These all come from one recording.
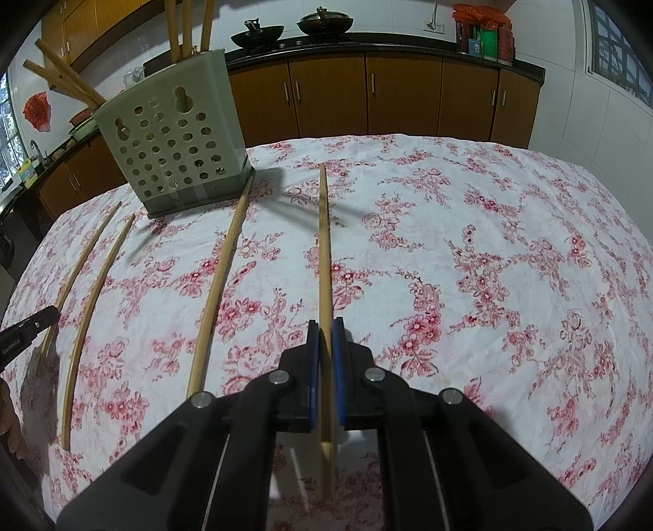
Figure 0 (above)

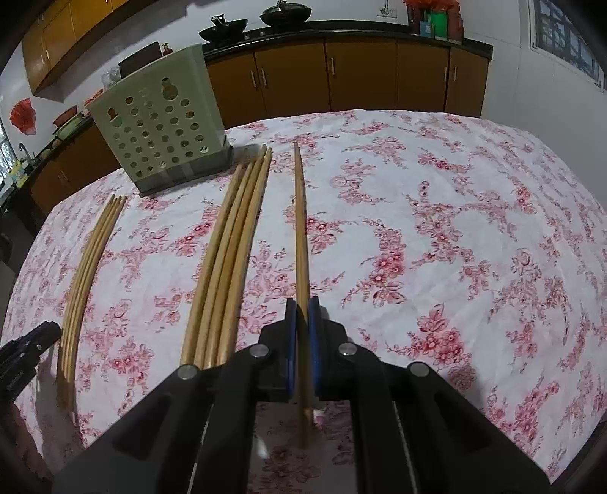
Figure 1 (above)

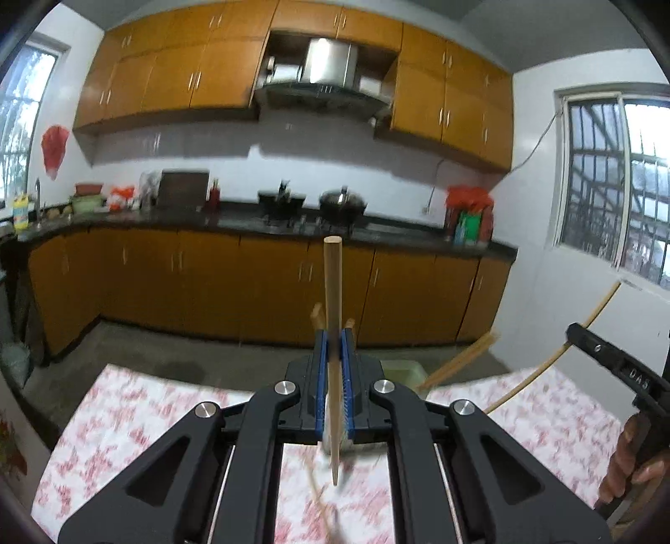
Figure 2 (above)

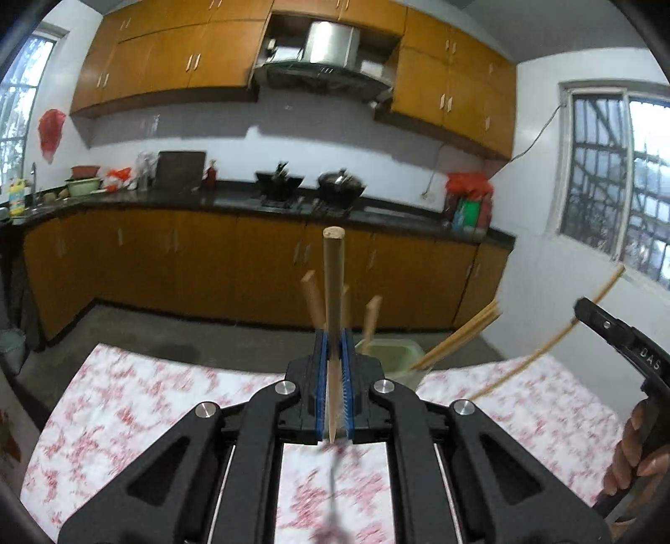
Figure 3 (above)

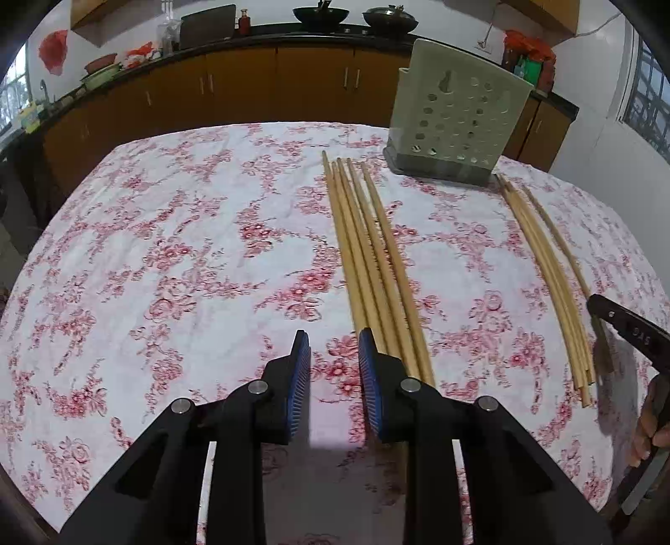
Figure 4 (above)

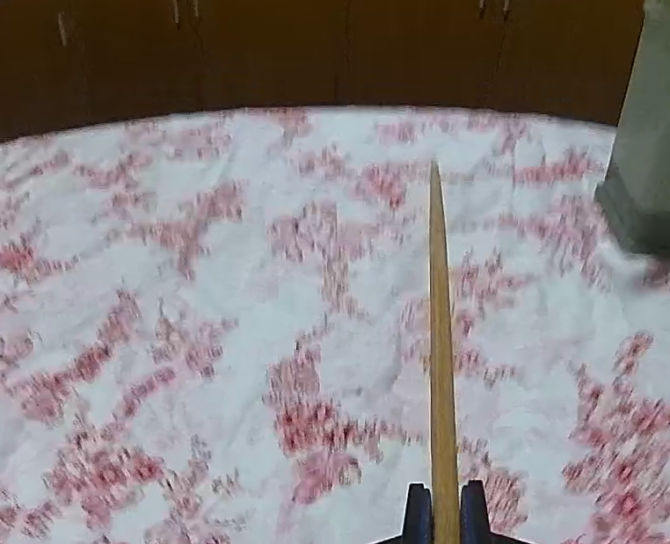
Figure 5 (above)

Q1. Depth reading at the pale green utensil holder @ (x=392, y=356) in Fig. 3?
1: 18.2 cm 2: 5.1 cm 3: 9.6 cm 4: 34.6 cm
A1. 4: 34.6 cm

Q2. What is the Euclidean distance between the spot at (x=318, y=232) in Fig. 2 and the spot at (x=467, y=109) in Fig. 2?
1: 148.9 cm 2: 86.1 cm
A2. 1: 148.9 cm

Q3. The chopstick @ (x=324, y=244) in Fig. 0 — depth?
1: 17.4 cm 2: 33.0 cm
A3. 1: 17.4 cm

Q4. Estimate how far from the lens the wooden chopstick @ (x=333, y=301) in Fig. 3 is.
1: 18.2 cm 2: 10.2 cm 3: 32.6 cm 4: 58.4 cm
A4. 2: 10.2 cm

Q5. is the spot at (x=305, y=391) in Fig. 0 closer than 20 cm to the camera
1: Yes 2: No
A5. 1: Yes

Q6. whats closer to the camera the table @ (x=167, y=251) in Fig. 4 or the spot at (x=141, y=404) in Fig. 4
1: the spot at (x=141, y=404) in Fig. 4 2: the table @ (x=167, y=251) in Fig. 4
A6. 1: the spot at (x=141, y=404) in Fig. 4

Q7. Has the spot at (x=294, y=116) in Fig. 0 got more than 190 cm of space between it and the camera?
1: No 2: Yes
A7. 1: No

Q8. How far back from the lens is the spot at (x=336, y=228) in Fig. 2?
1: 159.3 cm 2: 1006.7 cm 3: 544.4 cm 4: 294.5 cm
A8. 1: 159.3 cm

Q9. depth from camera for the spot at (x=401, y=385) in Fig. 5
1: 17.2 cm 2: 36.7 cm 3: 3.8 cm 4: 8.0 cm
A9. 1: 17.2 cm

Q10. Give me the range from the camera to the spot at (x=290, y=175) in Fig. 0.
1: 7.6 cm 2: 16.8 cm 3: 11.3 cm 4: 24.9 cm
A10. 4: 24.9 cm

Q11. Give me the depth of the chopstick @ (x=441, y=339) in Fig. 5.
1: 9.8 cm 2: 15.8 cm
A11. 2: 15.8 cm

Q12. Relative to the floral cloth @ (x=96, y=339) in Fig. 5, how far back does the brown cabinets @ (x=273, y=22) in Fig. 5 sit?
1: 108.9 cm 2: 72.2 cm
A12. 1: 108.9 cm

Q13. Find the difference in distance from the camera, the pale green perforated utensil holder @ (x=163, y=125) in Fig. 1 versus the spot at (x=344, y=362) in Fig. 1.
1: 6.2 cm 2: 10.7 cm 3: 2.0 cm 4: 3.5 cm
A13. 2: 10.7 cm

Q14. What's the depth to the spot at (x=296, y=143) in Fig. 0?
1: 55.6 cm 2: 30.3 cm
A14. 2: 30.3 cm

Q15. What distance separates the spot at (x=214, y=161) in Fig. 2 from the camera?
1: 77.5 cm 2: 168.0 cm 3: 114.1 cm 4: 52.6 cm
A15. 2: 168.0 cm

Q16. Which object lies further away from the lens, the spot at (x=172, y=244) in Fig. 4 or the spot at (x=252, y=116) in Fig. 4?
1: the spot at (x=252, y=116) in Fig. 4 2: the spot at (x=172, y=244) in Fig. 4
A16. 1: the spot at (x=252, y=116) in Fig. 4

